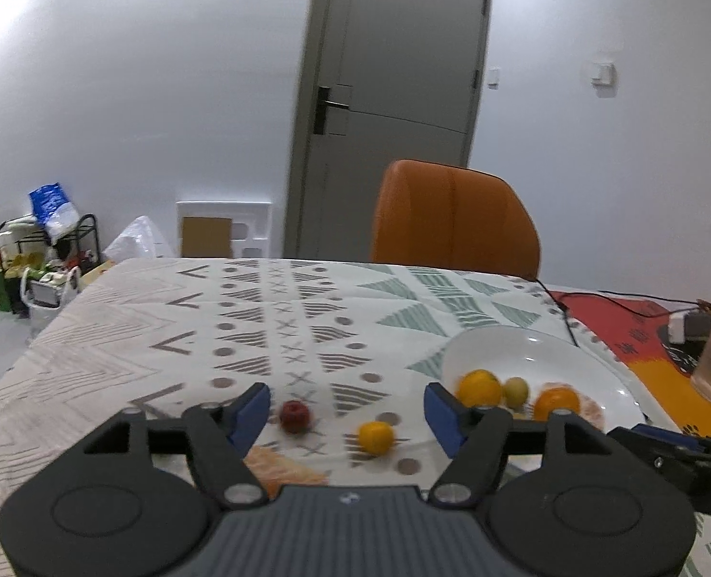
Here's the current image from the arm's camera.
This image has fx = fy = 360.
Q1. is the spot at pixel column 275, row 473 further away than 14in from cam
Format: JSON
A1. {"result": false}

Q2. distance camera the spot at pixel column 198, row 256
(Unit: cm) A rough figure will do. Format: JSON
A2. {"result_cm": 163}

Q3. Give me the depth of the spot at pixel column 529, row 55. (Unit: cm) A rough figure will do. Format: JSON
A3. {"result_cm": 118}

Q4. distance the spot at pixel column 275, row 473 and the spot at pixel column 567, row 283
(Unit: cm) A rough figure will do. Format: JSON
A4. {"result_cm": 124}

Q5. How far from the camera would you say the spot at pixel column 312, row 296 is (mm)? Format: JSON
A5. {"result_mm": 434}

